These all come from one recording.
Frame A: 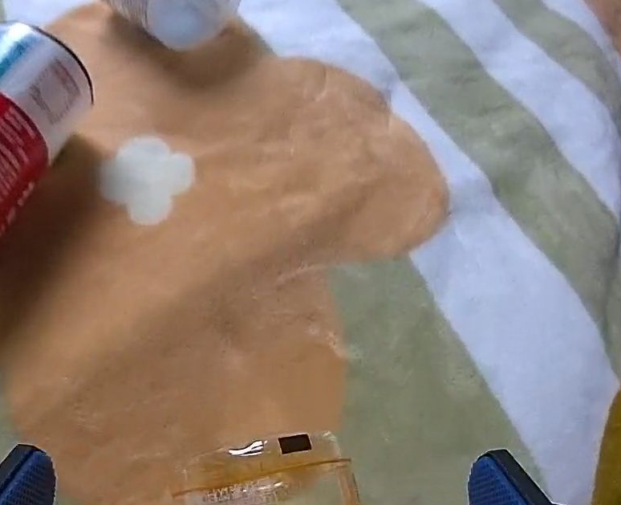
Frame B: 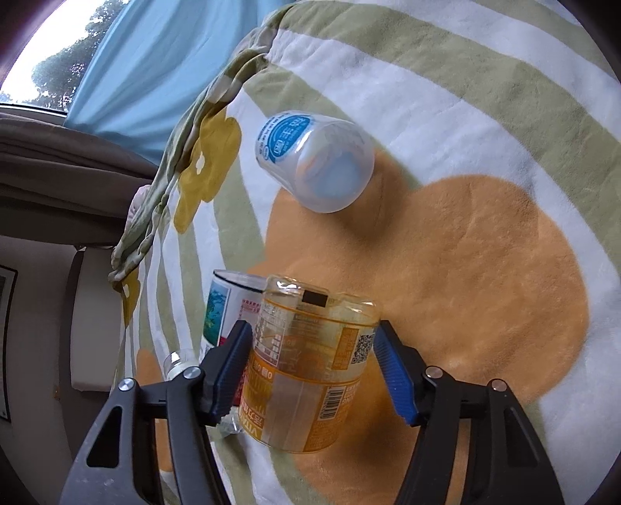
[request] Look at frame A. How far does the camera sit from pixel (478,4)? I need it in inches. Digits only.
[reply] 12.7
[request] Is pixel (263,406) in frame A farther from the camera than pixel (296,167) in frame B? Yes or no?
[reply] yes
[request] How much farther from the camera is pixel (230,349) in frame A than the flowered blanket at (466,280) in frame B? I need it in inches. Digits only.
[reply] 3.3
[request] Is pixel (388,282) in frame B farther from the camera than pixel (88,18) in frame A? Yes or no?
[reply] no
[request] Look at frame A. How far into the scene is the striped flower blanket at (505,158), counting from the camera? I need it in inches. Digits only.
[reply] 10.0
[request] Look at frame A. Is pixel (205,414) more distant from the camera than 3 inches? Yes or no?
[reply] yes
